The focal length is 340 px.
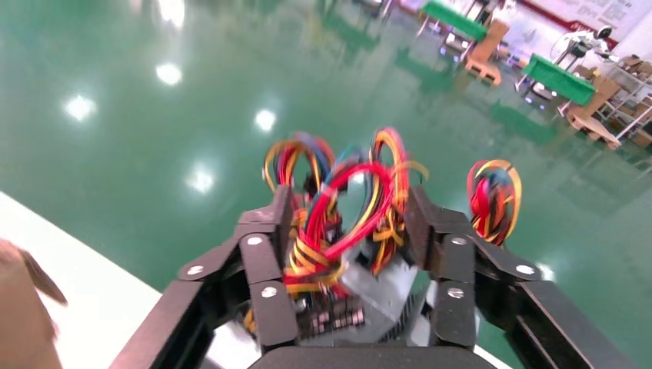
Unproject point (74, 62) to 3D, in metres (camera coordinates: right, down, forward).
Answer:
(-1.414, -0.698, 1.846)

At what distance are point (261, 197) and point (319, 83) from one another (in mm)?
1418

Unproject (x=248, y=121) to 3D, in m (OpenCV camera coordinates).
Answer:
(-0.476, -0.400, 2.001)

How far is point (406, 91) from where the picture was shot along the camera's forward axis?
3200mm

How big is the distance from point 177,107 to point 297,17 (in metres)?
2.302

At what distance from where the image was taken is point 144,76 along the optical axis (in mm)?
1971

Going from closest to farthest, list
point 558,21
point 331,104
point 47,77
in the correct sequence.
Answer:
point 47,77, point 331,104, point 558,21

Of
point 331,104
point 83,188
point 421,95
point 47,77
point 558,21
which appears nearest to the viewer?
point 83,188

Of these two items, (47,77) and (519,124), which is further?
(519,124)

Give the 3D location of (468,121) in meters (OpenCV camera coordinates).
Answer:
(1.342, -0.635, 3.202)

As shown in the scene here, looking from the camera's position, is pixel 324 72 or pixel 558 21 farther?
pixel 558 21

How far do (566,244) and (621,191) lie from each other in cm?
155.7

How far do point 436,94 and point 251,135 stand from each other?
2221 mm

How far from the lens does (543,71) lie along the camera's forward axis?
4193mm

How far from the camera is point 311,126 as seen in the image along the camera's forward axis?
223.2 centimetres

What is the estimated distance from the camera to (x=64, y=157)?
1.392 meters

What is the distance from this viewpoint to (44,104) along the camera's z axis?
1560 mm

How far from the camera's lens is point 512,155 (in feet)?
9.817

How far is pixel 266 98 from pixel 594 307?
7.693 feet

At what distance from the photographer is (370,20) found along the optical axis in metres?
4.376

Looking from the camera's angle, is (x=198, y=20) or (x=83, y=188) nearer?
(x=83, y=188)

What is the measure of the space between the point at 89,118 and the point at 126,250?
80.5 centimetres

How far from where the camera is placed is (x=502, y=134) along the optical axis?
3254mm
